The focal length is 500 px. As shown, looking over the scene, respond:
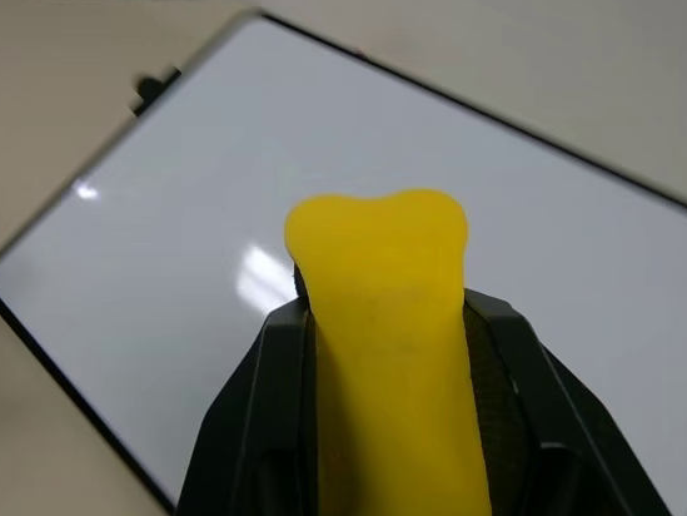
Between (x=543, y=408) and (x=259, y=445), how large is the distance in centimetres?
3.7

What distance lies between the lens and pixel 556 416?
0.064 meters

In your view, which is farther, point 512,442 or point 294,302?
point 294,302

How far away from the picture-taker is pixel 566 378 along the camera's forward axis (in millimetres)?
70

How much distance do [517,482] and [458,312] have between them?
3.3 centimetres

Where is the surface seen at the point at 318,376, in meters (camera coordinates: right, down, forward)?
(-0.004, 0.021, 0.087)

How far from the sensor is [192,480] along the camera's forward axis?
6.0 cm

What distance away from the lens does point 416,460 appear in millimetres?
82

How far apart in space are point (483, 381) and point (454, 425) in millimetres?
10

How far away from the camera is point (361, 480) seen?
3.24 inches

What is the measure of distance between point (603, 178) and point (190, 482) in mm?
199

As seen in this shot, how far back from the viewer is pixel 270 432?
6.2 cm

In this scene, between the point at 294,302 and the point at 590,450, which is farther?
the point at 294,302

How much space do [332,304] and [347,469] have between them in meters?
0.029

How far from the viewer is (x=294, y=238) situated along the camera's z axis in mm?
99

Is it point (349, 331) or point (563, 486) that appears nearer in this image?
point (563, 486)

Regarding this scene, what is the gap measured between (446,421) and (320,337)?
0.086 feet

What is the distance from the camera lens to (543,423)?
0.207 ft

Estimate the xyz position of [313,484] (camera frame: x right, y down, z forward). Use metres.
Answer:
(-0.004, 0.031, 0.066)

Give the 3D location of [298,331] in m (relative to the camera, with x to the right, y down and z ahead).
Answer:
(-0.007, 0.012, 0.081)

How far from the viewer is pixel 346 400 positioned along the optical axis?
0.086 metres
